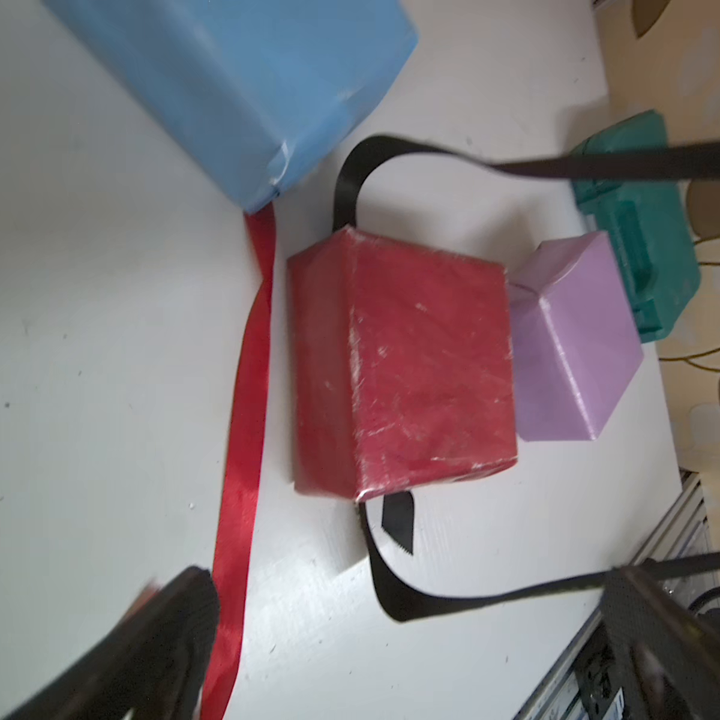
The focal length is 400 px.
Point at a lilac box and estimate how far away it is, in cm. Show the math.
Position in the image: (576, 341)
Opposite edges: (571, 238), (582, 439)
Apparent size = √((582 − 571)² + (439 − 238)²) = 201 px
Physical size ≈ 16.7 cm
Depth = focal length × physical size / apparent size = 400 × 16.7 / 201 = 33.2 cm
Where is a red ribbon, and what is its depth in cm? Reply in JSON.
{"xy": [252, 383], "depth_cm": 24.4}
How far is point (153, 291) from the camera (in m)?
0.217
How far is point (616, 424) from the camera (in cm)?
51.0
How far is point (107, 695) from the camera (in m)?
0.063
